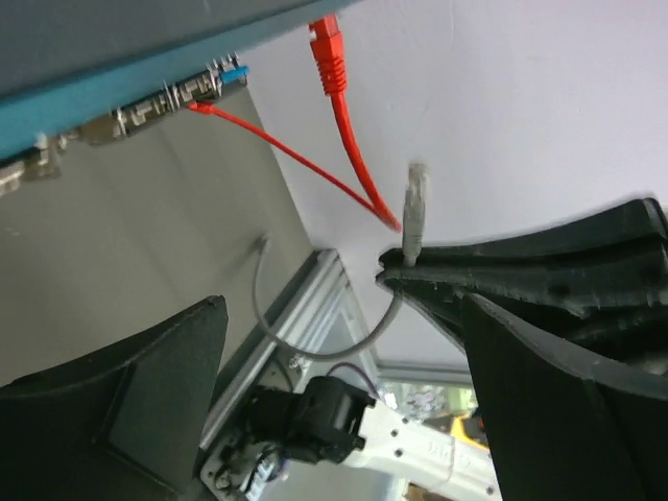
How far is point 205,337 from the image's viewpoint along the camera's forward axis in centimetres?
12.7

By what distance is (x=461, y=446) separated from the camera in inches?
17.38

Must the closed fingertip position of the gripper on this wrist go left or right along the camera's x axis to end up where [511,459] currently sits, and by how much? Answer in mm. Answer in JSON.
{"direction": "right", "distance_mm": 43}

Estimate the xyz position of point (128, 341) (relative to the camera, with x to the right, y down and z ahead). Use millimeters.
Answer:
(-52, 22, 99)

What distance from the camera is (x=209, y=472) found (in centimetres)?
44.0

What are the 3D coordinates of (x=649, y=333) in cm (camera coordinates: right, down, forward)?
(13.1, 3.5, 17.0)

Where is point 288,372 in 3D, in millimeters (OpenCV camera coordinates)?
(-72, 171, 576)

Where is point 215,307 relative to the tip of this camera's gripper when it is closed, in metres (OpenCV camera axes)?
(-0.042, 0.000, -0.013)

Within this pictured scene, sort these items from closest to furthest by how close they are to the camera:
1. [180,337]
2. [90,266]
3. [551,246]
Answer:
[180,337] < [551,246] < [90,266]

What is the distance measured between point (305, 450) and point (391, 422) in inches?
3.79

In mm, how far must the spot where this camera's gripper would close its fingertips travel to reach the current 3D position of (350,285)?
624

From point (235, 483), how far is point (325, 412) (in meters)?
0.150

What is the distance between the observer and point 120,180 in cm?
38.0

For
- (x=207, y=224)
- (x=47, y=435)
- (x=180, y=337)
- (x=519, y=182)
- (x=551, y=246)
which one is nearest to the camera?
(x=47, y=435)

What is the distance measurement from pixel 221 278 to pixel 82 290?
0.544 feet

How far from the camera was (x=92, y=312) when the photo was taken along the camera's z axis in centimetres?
34.8

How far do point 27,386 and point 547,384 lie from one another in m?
0.097

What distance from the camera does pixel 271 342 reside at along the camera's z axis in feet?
1.809

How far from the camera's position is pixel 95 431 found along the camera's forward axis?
0.072 m

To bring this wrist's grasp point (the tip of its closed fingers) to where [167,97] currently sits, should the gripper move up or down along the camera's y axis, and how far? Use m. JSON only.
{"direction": "up", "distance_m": 0.048}

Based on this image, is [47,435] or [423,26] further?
[423,26]

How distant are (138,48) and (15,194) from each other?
322 millimetres

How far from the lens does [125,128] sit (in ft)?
0.231

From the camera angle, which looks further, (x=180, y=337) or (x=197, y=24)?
(x=180, y=337)

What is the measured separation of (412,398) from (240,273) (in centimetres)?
50.8

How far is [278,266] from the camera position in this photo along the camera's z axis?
0.592 metres

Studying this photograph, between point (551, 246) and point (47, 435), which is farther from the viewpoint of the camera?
point (551, 246)
